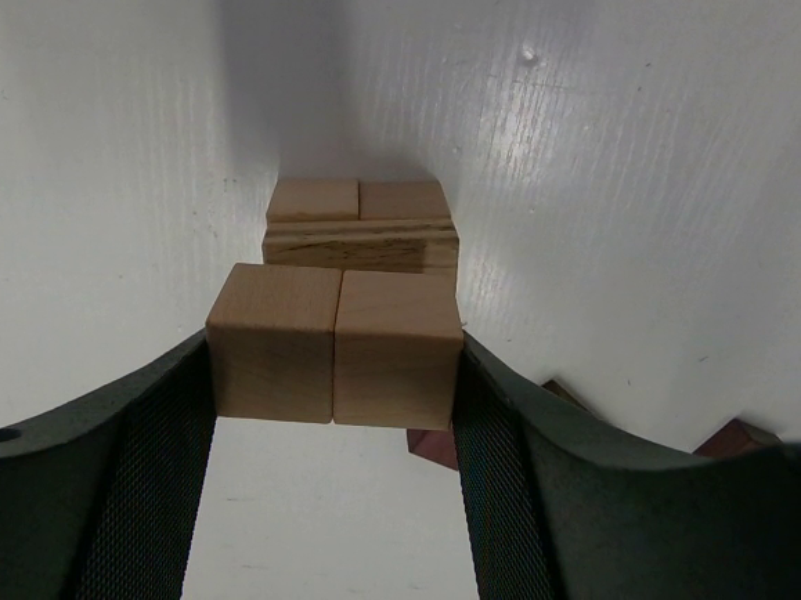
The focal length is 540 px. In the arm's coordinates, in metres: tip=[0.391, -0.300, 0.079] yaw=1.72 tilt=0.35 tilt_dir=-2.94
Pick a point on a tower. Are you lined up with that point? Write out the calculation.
Tower: at (358, 230)
Going straight down, the gripper lands at: (334, 335)
Error right in the picture ≈ 0.007 m
Error up in the picture ≈ 0.018 m
Picture right, in the arm's axes = (cos(yaw), sin(yaw)) = (cos(1.72), sin(1.72)) = (-0.149, 0.989)
Picture up, in the arm's axes = (-sin(yaw), cos(yaw)) = (-0.989, -0.149)
Move = error right × picture right + error up × picture up = 0.007 × (-0.149, 0.989) + 0.018 × (-0.989, -0.149) = (-0.019, 0.004) m
Target = tip + move = (0.391, -0.300) + (-0.019, 0.004) = (0.372, -0.296) m
Distance to move = √((-0.019)² + 0.004²) = 0.019 m
Lined up (within 0.02 m)? 0.019 < 0.02, so yes
